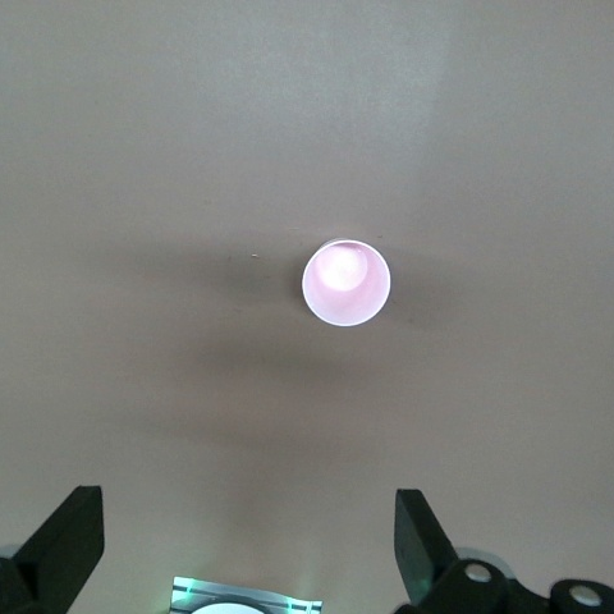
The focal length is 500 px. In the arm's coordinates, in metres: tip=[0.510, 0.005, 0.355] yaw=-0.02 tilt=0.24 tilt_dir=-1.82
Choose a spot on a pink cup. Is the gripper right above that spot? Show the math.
Pink cup: pixel (346, 280)
Where the gripper would land: (292, 258)
Error right in the picture ~ 0.055 m
Error up in the picture ~ -0.024 m
Picture right, in the arm's axes = (cos(yaw), sin(yaw)) = (cos(-0.02), sin(-0.02)) = (1.000, -0.020)
Picture up, in the arm's axes = (-sin(yaw), cos(yaw)) = (0.020, 1.000)
Move = error right * picture right + error up * picture up = 0.055 * (1.000, -0.020) + (-0.024) * (0.020, 1.000) = (0.055, -0.025) m
Goal = tip + move = (0.510, 0.005) + (0.055, -0.025) = (0.565, -0.020) m
Length of the move = sqrt(0.055**2 + (-0.025)**2) = 0.060 m
Lined up (within 0.02 m)? 0.060 >= 0.02, so no
